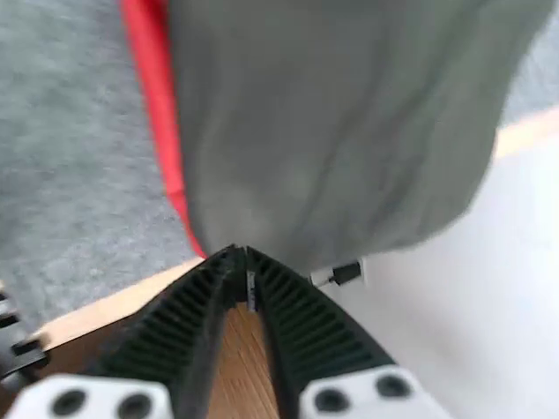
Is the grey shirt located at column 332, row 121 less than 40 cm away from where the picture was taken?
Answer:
yes
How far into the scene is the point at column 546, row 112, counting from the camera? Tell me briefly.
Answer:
Estimated at 26.3 cm.
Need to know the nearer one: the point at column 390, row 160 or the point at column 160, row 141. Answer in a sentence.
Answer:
The point at column 160, row 141 is the nearer one.
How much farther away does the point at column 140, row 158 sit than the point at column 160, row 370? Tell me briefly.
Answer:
9.0 cm, approximately.
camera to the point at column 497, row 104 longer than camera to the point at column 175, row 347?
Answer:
yes
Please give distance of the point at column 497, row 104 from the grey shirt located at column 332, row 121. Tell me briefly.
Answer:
About 11.1 cm, straight-line.
